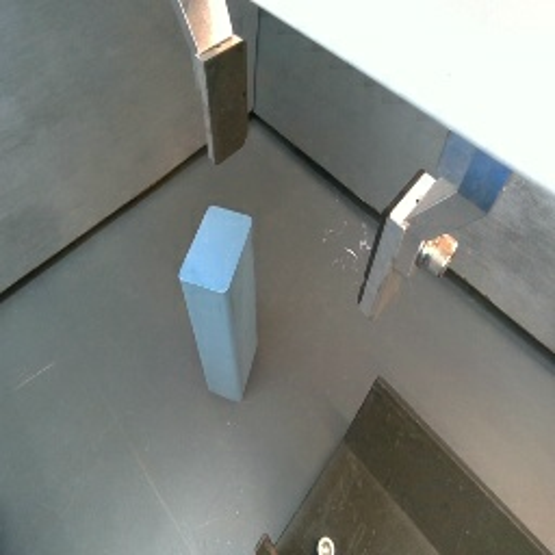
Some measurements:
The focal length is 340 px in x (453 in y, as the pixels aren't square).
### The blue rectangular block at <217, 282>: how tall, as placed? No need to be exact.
Its top is 10 cm up.

